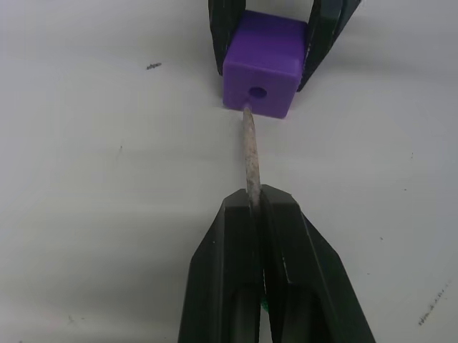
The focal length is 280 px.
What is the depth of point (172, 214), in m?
0.107
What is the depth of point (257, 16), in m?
0.111
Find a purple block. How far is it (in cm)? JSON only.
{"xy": [262, 66], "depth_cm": 10.2}
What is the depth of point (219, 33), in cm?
10.7
